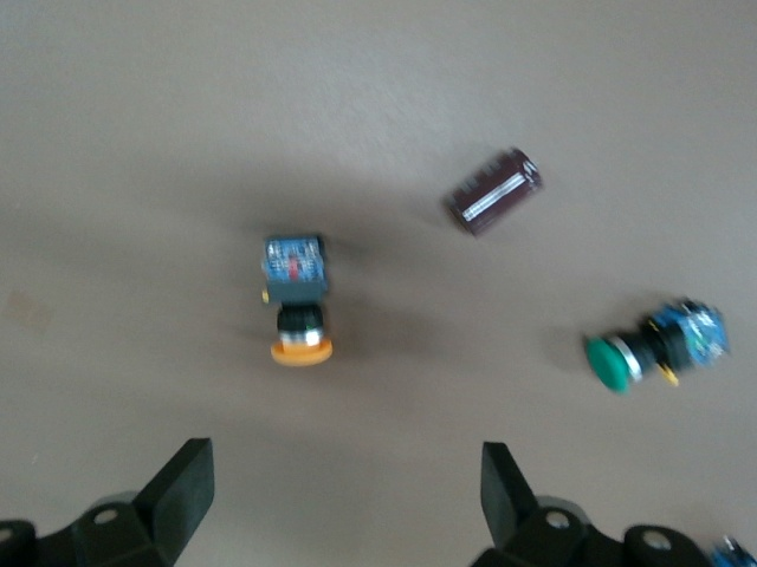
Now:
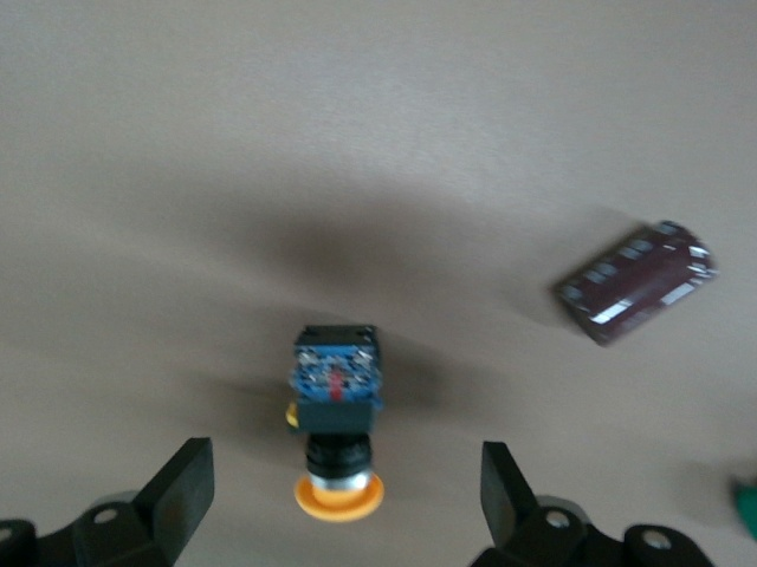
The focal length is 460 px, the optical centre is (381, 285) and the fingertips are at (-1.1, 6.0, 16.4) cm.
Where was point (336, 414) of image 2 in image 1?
[295, 290]
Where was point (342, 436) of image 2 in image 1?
[300, 306]
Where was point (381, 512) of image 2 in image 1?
[336, 370]
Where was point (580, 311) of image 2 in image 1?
[458, 213]
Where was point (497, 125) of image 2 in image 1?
[397, 86]
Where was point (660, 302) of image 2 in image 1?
[508, 204]
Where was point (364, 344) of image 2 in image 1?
[311, 238]
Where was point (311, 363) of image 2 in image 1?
[275, 253]
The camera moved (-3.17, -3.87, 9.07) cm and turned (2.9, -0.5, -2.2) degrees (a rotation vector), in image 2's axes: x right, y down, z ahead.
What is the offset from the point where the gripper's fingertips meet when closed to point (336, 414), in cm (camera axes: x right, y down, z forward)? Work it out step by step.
In image 1: (295, 290)
Lens distortion: small
Corrected for the turn = (295, 290) rotated by (-2.9, 0.5, 2.2) degrees = (298, 310)
Parallax in y = 310 − 414 = -104 px
Pixels from centre = 310 − 285 = 25 px
Depth = (focal length × move down − pixels from centre × move ahead) / parallax = (460 × (-3.87) − 25 × 9.07) / (-104) = (-1780.2 − 226.75) / (-104) = -2006.95 / (-104) = 19.3 cm
Right of the camera = (x − centre x) × depth / focal length = (336 − 381) × 19.3 / 460 = -1.9 cm
Down from the camera = (y − centre y) × depth / focal length = (414 − 285) × 19.3 / 460 = 5.4 cm
Offset = (right, down, depth) − fingertips = (-1.9, 5.4, 19.3) − (-1.1, 6.0, 16.4) = (-0.8, -0.6, 2.9) cm
Between the fingers? no
